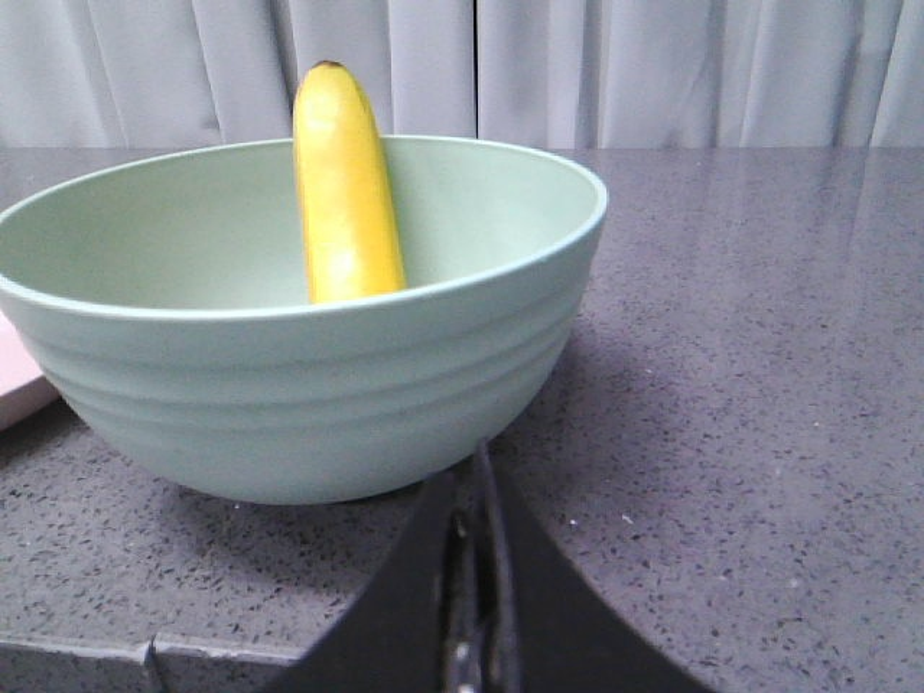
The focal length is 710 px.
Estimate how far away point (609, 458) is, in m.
0.265
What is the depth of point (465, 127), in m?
0.744
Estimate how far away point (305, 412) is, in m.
0.178
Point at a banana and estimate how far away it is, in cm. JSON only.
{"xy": [341, 173], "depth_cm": 28.8}
